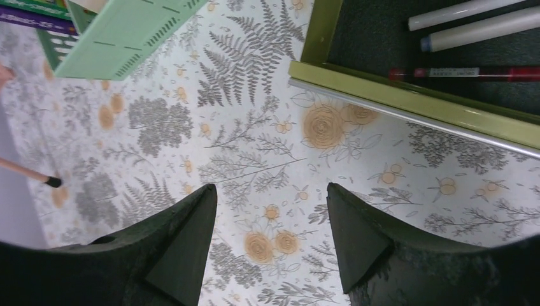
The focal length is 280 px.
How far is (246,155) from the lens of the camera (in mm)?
325

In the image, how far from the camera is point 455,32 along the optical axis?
18.9 centimetres

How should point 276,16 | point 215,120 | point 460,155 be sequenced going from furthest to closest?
point 215,120, point 276,16, point 460,155

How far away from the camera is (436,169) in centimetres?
23.3

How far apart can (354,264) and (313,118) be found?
19.5 cm

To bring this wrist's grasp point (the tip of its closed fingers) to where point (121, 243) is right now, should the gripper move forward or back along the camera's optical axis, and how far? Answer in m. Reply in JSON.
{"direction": "back", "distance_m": 0.079}

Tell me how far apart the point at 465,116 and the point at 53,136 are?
67.0cm

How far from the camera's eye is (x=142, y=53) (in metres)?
0.362

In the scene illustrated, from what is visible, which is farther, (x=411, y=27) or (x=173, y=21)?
(x=173, y=21)

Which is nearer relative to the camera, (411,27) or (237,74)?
(411,27)

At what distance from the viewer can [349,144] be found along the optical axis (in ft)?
0.869

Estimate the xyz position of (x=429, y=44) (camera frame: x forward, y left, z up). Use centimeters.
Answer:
(19.7, -11.3, 8.0)

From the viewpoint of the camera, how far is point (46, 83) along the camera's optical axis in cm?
51.6

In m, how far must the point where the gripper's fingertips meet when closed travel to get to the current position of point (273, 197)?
0.171

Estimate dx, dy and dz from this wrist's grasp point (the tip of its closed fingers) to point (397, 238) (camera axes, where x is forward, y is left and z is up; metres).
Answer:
(-0.076, -0.034, -0.004)

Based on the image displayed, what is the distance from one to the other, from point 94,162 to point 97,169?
0.013 meters

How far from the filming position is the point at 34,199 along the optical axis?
642 mm

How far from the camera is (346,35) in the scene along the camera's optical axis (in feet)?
0.766

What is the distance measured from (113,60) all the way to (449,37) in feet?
1.203

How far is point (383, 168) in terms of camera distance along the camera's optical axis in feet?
0.833

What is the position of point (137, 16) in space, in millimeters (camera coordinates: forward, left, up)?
(291, 144, 149)

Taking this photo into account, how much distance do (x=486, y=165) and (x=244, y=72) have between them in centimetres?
24.1

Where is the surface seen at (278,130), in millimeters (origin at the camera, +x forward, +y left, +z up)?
(298, -6, 28)

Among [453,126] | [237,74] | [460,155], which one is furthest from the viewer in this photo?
[237,74]

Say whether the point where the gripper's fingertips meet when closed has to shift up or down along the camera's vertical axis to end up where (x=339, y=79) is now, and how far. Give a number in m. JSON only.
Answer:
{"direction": "up", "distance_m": 0.072}

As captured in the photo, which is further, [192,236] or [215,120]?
[215,120]

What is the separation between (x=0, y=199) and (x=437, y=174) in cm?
89.0
